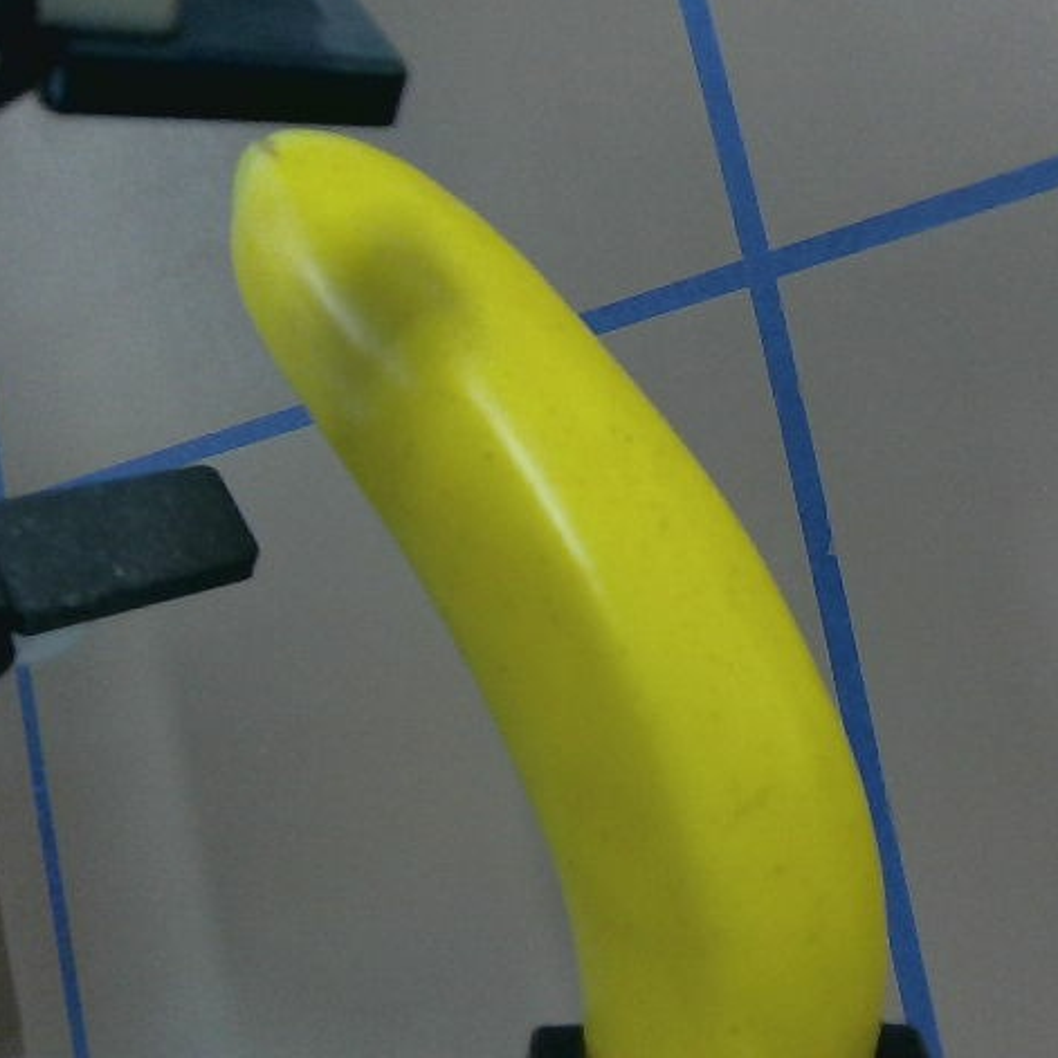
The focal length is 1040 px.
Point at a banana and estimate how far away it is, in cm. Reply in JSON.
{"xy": [625, 632], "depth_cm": 11.6}
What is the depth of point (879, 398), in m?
0.360
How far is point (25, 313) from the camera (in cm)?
51.7
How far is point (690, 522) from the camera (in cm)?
12.5
